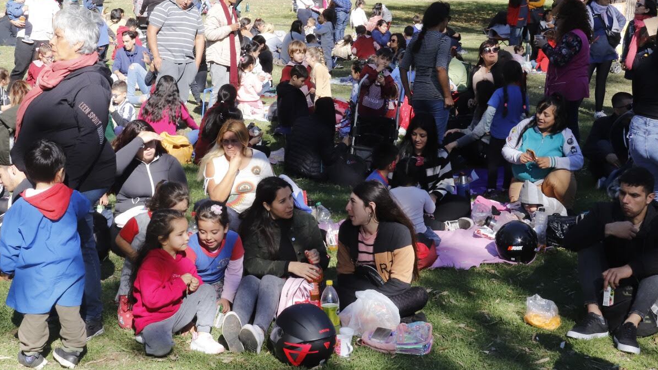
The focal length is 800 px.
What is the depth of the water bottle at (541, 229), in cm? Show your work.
Endpoints: (541, 205), (538, 247)
True size: about 36.0 cm
Size in pixels = sqrt((541 - 538)^2 + (247 - 205)^2) = 42 px
Distance from the camera = focal length * true size / size in pixels = 800 * 36.0 / 42 = 685.7 cm
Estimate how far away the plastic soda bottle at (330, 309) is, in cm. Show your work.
Endpoints: (329, 279), (336, 332)
True size: about 34.5 cm
Size in pixels = sqrt((336 - 329)^2 + (332 - 279)^2) = 53 px
Distance from the camera = focal length * true size / size in pixels = 800 * 34.5 / 53 = 520.8 cm
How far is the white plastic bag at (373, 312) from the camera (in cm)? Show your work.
Endpoints: (339, 316), (400, 317)
True size: about 39.0 cm
Size in pixels = sqrt((400 - 339)^2 + (317 - 316)^2) = 61 px
Distance from the camera = focal length * true size / size in pixels = 800 * 39.0 / 61 = 511.5 cm
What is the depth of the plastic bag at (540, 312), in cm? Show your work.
Endpoints: (523, 317), (560, 317)
True size: about 24.9 cm
Size in pixels = 560 - 523 = 37 px
Distance from the camera = focal length * true size / size in pixels = 800 * 24.9 / 37 = 538.4 cm
